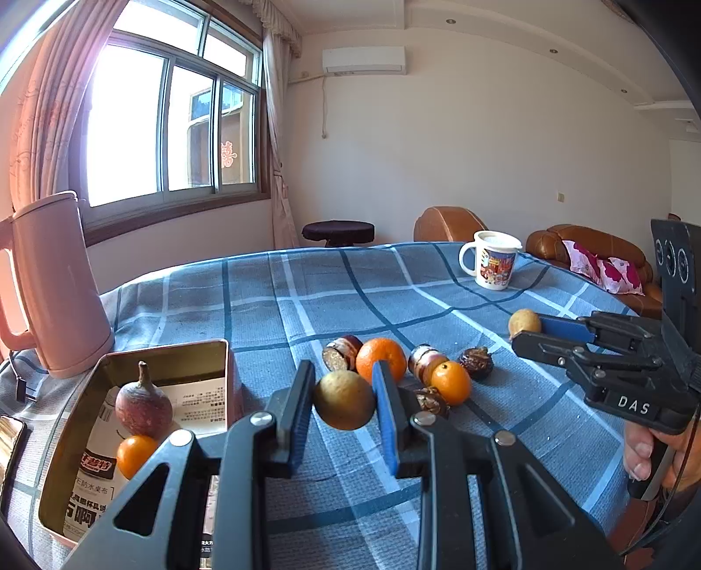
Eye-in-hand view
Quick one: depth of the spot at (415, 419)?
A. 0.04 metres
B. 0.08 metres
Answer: B
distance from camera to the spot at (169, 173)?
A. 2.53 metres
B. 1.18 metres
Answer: B
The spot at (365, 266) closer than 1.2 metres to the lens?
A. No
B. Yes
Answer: B
